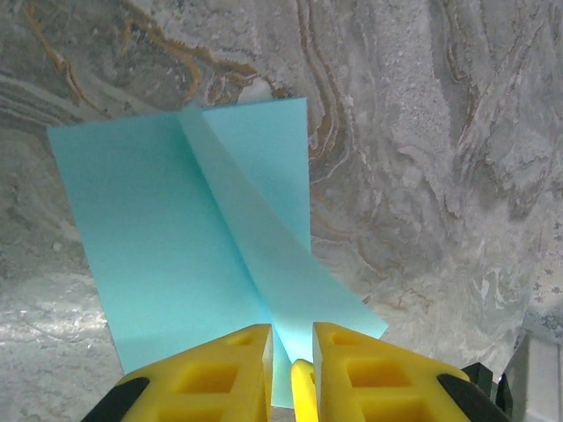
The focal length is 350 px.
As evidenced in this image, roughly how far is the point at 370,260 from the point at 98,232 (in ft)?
0.535

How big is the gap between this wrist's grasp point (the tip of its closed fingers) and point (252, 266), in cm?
6.4

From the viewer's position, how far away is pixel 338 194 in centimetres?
18.8

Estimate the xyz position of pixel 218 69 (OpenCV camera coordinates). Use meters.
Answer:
(-0.025, -0.053, 0.128)

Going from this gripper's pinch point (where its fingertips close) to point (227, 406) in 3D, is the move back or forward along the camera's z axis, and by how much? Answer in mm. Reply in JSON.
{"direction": "back", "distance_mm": 37}

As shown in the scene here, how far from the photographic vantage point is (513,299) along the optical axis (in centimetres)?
47.7

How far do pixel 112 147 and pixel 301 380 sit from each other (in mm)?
139

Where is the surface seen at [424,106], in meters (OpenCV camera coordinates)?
(0.090, -0.068, 0.223)

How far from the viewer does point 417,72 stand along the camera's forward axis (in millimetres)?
209

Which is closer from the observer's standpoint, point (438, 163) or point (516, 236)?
point (438, 163)

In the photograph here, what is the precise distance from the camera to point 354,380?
0.232 ft

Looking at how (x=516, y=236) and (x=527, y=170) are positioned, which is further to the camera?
(x=516, y=236)

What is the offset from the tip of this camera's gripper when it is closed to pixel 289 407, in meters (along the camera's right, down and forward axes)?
(0.001, 0.078, 0.105)

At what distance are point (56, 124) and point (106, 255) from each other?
0.045 meters

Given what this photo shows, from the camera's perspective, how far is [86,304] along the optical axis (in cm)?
11.8

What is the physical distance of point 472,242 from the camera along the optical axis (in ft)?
1.083

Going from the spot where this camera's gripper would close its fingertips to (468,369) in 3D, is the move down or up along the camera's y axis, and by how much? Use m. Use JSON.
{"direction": "down", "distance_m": 0.049}

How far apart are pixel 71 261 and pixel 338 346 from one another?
91 millimetres

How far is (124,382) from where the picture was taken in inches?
2.46

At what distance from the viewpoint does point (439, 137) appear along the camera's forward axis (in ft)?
0.798

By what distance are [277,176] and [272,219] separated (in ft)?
0.065

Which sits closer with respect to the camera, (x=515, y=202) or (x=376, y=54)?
(x=376, y=54)

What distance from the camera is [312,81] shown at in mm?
159

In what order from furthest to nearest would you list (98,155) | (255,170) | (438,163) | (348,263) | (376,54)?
(438,163)
(348,263)
(376,54)
(255,170)
(98,155)

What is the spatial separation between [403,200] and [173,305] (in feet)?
0.531

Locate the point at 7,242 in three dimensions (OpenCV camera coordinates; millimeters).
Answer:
(-81, 9, 100)

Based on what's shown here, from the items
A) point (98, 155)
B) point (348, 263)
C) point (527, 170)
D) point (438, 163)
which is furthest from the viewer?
point (527, 170)
